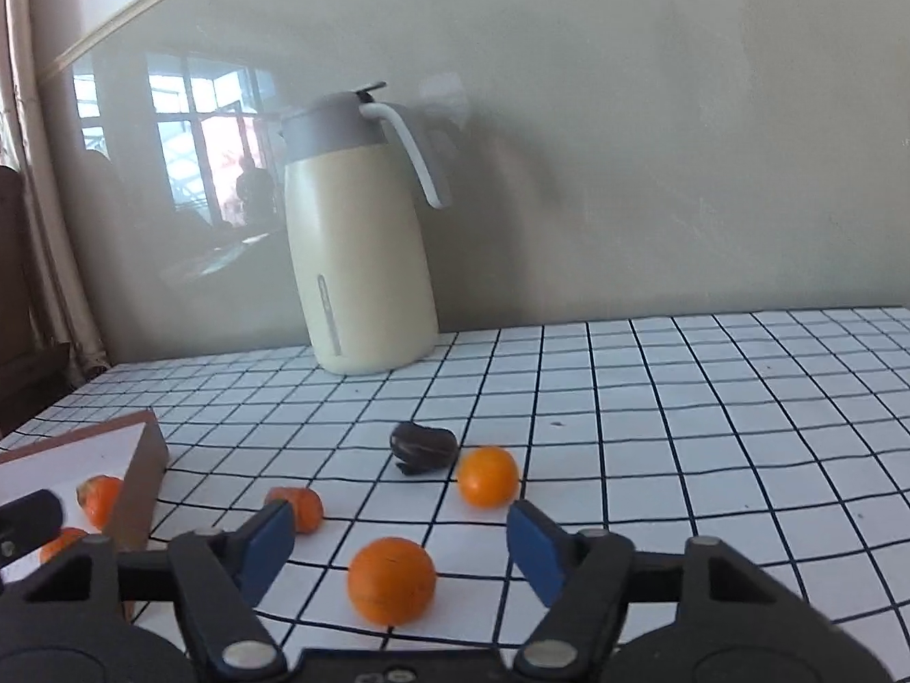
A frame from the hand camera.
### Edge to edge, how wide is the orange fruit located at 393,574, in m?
Roughly 0.038 m

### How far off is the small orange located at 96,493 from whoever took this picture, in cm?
Roughly 29.9 cm

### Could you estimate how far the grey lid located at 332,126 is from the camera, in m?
Roughly 0.416 m

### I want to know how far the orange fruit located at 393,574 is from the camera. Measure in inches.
Roughly 7.9 in

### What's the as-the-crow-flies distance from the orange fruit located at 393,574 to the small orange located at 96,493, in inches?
Roughly 9.0 in

